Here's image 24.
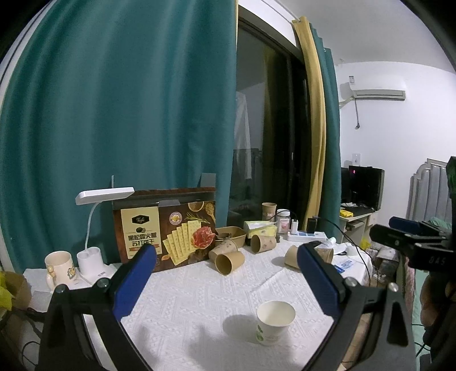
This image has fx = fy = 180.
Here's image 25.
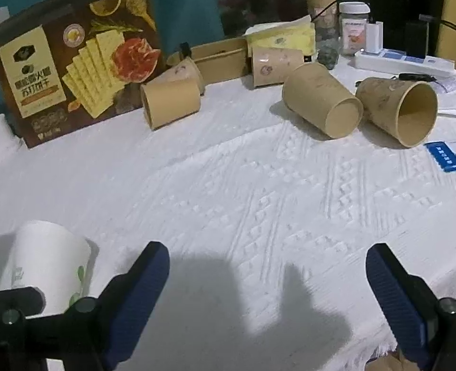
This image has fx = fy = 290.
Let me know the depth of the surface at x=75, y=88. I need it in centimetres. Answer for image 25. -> ~45.9 cm
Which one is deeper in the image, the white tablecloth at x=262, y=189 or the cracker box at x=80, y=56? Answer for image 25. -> The cracker box
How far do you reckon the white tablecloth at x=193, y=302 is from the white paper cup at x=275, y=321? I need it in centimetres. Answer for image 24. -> ~22.3 cm
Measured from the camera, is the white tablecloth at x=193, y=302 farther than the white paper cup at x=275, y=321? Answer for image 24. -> Yes
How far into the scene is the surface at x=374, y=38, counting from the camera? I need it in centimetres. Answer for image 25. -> ~43.0 cm
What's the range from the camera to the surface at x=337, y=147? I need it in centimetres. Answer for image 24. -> ~106.3 cm
